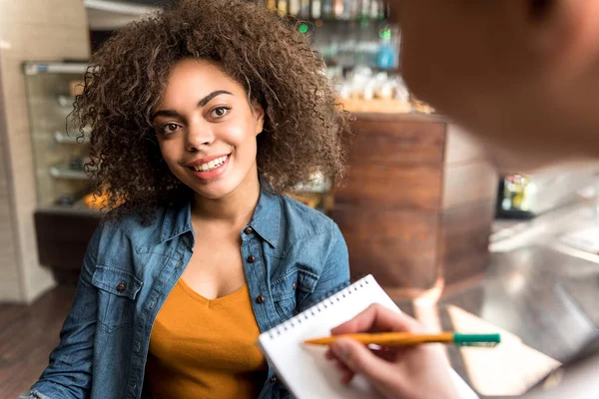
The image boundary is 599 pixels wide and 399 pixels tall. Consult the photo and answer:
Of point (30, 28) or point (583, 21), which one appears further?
point (30, 28)

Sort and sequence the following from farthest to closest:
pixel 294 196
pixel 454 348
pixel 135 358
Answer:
pixel 454 348 → pixel 294 196 → pixel 135 358

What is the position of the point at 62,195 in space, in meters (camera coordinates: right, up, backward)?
(-1.56, 0.03, -3.51)

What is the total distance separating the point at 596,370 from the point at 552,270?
3.82m

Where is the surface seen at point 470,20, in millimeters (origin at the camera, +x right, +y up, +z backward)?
(100, 104, -310)

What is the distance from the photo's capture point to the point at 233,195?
4.05ft

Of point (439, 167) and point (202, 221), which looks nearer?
point (202, 221)

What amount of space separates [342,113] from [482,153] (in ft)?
3.88

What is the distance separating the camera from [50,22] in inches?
134

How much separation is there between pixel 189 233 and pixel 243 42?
1.50 ft

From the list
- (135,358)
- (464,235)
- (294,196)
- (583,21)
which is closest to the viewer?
(583,21)

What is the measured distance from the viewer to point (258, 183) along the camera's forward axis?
1.32 m

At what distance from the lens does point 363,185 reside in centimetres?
323

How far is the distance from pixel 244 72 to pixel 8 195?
2600 mm

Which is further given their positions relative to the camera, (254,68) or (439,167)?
(439,167)

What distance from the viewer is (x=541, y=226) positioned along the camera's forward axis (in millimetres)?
4742

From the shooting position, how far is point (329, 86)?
58.6 inches

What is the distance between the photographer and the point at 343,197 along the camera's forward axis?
129 inches

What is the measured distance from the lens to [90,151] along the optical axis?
1381mm

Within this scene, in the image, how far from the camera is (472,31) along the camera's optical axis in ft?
1.02

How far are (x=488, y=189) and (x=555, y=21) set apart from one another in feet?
10.9

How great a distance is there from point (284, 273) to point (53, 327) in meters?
2.38

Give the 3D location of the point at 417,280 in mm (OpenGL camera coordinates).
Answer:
(744, -512, -3344)
